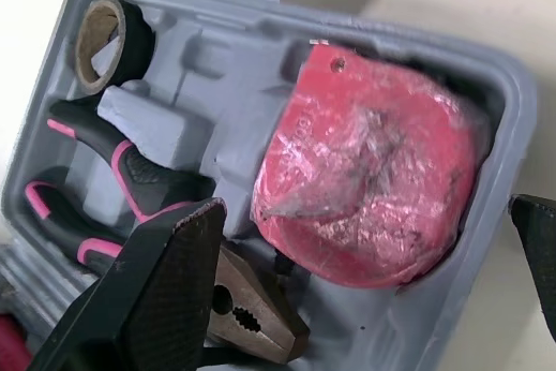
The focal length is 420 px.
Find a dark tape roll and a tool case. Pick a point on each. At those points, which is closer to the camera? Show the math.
Dark tape roll: pixel (108, 15), depth: about 17.2 cm
Tool case: pixel (231, 46), depth: about 14.5 cm
Depths: 14.5 < 17.2
Closer: tool case
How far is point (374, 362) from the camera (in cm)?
10.4
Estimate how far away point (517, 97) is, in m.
0.090
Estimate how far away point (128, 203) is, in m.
0.160
